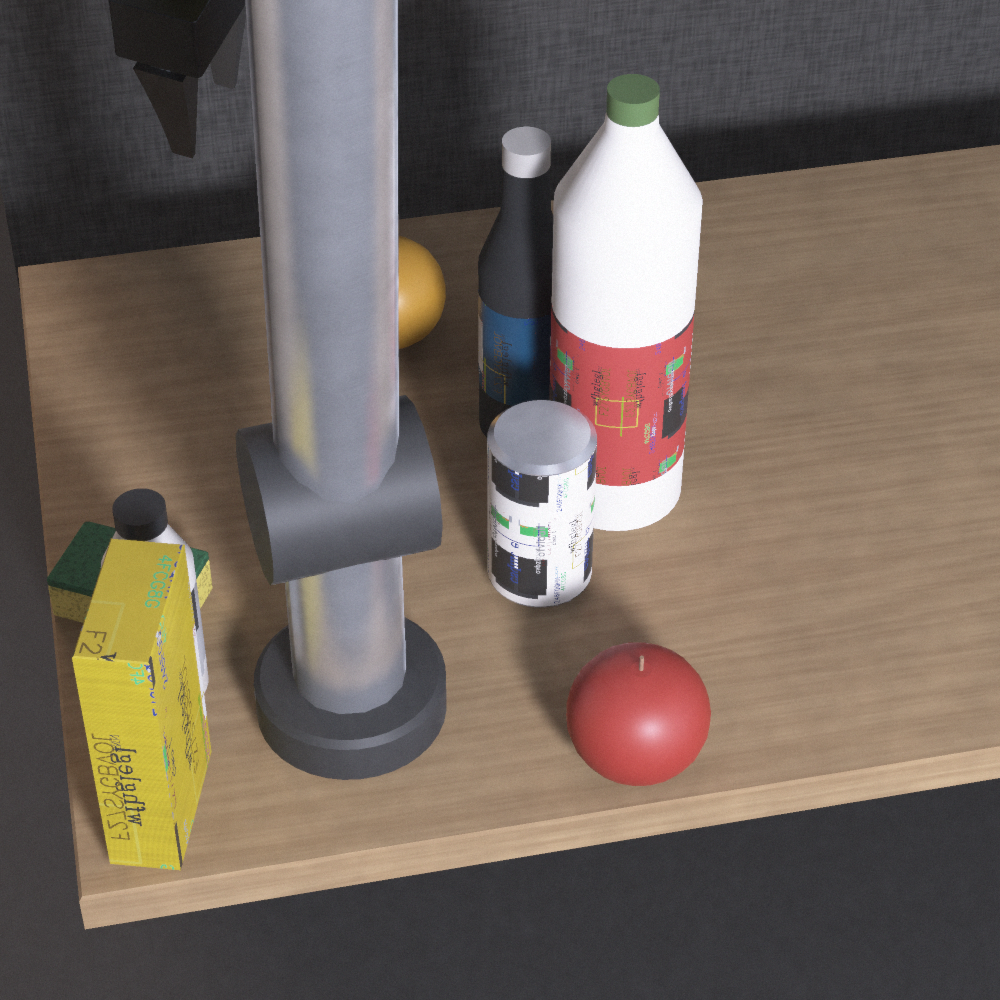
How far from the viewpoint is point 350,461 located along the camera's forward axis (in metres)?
1.233

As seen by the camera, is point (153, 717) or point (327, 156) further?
point (153, 717)

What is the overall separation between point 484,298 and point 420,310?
113mm

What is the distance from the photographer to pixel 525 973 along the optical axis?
210.8 centimetres

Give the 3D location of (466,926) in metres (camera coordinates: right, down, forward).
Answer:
(-0.030, 0.385, 2.144)

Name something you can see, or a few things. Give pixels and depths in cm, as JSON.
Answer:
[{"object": "bottle", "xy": [627, 303], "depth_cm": 140.5}]

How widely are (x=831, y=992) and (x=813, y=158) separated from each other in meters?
0.729

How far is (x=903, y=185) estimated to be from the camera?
5.918 ft

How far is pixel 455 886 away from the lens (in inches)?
85.67

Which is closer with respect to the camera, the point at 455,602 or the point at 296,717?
the point at 296,717

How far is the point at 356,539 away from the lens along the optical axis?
1268 millimetres

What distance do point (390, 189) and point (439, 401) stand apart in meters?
0.518

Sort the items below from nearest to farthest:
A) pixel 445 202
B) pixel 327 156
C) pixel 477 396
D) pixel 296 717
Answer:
1. pixel 327 156
2. pixel 296 717
3. pixel 477 396
4. pixel 445 202

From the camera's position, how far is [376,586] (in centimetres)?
131.5

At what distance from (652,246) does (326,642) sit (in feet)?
0.972

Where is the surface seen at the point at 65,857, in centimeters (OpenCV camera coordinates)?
(-40.2, 33.1, 219.9)

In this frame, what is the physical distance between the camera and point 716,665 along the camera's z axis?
1.453m

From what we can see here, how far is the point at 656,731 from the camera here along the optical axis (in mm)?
1334
